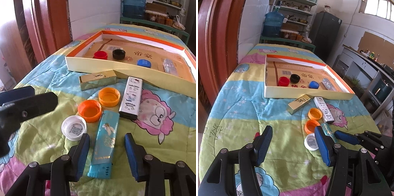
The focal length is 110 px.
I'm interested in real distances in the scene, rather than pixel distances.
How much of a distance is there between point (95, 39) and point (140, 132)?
0.984 ft

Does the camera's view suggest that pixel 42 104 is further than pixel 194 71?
No

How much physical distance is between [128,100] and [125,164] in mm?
83

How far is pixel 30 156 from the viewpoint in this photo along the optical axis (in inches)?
4.33

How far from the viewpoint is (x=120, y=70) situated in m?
0.184

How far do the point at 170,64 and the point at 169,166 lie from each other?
209mm

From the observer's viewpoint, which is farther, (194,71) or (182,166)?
(194,71)

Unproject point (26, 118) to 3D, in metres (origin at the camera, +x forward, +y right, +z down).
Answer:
(0.073, -0.057, 0.015)

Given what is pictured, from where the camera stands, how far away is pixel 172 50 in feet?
0.952

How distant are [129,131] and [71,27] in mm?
415

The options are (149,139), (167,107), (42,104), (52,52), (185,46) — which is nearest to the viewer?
(42,104)

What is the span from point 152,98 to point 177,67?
14.9cm

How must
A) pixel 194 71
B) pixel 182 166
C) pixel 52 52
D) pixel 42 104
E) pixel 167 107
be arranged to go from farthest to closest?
pixel 52 52, pixel 194 71, pixel 167 107, pixel 42 104, pixel 182 166

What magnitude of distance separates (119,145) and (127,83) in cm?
9.8

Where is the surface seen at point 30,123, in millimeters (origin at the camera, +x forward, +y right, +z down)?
(142, -104, 36)

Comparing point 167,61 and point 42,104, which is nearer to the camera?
point 42,104

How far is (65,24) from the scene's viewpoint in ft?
1.056

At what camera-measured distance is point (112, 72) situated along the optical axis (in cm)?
18.2

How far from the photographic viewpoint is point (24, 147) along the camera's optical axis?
4.61 inches

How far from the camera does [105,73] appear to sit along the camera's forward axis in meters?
0.182

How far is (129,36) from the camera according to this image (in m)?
0.326

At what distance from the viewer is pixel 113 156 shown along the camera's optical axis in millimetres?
108

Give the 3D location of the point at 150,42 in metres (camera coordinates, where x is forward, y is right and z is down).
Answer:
(0.309, 0.170, -0.192)
